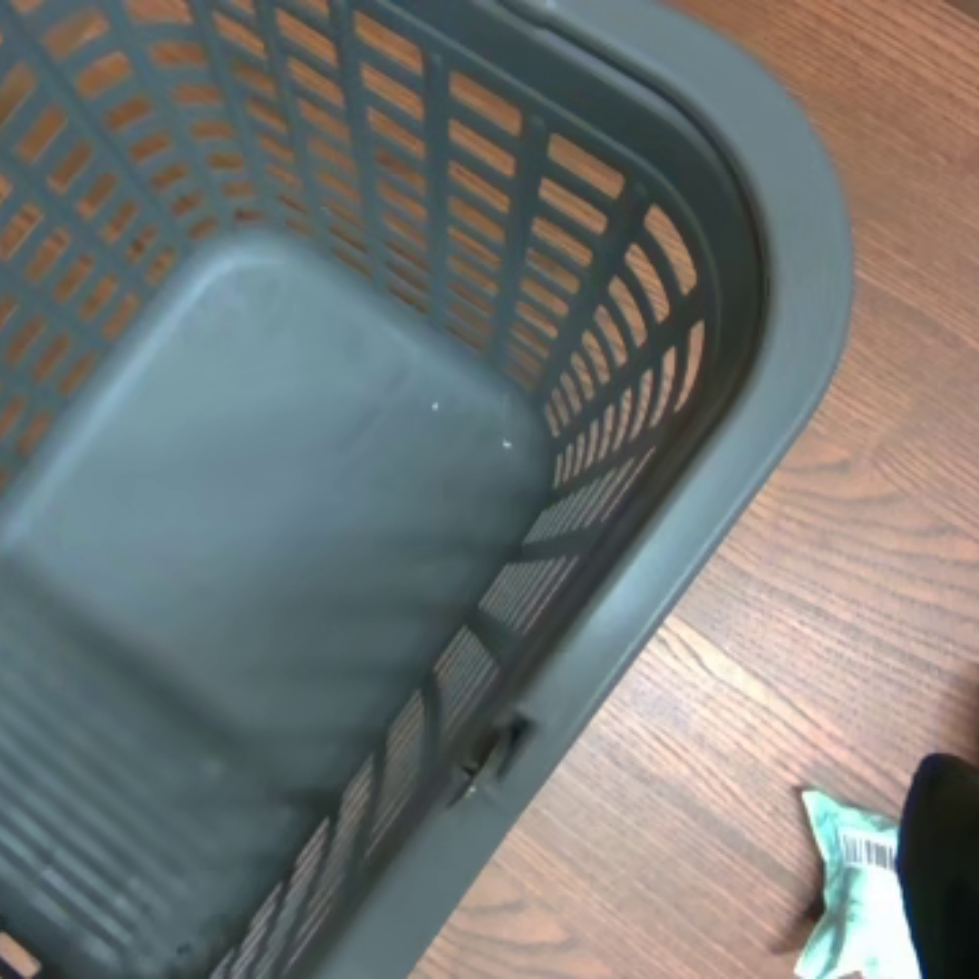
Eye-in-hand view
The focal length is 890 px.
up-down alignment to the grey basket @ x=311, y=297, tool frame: down by 1.7 inches
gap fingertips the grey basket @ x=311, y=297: 16.1 inches
